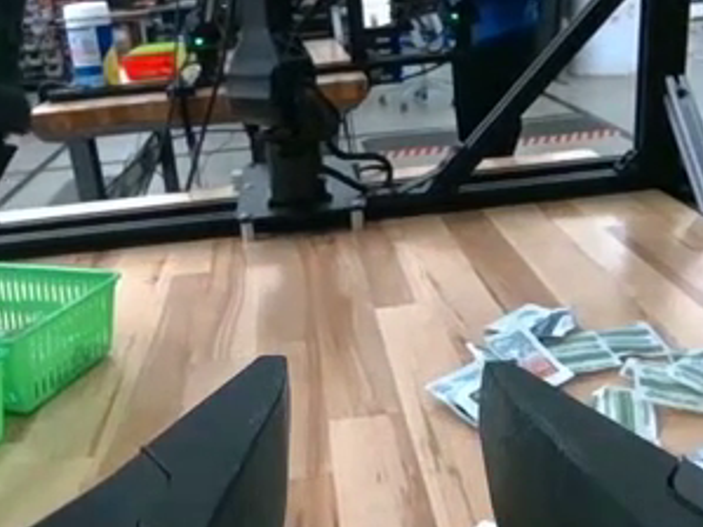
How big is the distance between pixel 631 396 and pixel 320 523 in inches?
7.59

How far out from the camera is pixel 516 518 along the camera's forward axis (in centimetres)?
9.2

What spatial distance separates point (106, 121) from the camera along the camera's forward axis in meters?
1.804

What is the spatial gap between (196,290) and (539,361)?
300 mm

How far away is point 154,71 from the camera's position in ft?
6.843

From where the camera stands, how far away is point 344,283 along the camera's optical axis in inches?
24.66

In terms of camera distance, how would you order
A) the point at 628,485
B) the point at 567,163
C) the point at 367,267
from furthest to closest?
the point at 567,163 > the point at 367,267 > the point at 628,485

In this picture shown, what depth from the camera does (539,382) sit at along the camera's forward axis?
97 millimetres

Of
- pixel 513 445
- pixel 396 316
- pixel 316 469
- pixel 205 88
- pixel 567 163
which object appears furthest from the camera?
pixel 205 88

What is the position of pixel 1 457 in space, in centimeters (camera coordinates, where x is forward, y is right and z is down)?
(42.9, -20.1, 11.1)

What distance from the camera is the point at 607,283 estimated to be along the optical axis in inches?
22.97

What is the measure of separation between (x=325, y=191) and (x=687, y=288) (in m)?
0.356

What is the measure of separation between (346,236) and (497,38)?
1483mm

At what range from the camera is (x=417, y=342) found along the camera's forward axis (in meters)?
0.522

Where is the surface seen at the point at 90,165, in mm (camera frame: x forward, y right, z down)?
(1839, -636, -237)

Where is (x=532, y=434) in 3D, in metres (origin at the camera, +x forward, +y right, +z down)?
(0.087, 0.020, 0.019)

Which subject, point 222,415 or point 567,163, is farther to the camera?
point 567,163

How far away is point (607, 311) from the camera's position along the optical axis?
0.541 meters

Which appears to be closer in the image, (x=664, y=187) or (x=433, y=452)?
(x=433, y=452)

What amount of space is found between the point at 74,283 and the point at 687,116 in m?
0.582

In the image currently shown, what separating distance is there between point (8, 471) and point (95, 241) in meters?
0.382

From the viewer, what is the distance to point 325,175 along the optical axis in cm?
78.0

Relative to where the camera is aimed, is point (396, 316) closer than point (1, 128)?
No
